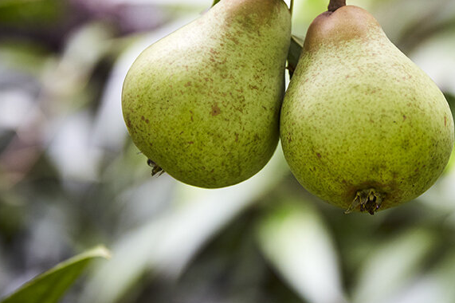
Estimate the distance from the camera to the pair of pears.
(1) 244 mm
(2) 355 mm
2
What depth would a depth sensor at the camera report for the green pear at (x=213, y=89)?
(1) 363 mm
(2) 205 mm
1
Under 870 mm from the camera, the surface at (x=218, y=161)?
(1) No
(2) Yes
2
